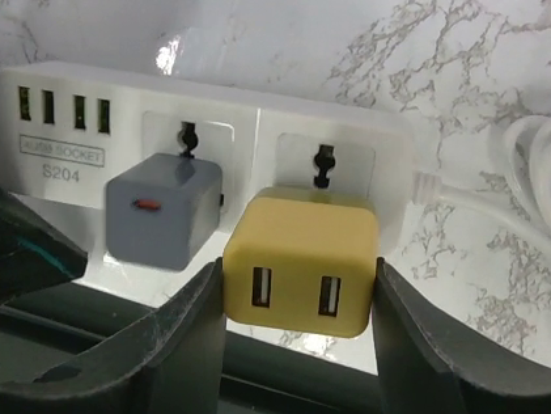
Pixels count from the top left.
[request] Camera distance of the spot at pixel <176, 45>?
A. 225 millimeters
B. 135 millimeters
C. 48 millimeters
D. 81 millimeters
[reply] A. 225 millimeters
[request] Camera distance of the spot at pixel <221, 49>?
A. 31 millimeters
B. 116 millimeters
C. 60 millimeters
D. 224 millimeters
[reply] D. 224 millimeters
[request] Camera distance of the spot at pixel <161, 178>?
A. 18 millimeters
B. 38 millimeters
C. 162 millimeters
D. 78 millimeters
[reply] C. 162 millimeters
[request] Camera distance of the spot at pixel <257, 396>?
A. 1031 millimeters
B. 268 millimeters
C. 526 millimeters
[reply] B. 268 millimeters
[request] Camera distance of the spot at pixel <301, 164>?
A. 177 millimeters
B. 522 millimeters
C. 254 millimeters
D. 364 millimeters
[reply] A. 177 millimeters
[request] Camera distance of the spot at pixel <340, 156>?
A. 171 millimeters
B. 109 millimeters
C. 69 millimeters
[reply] A. 171 millimeters
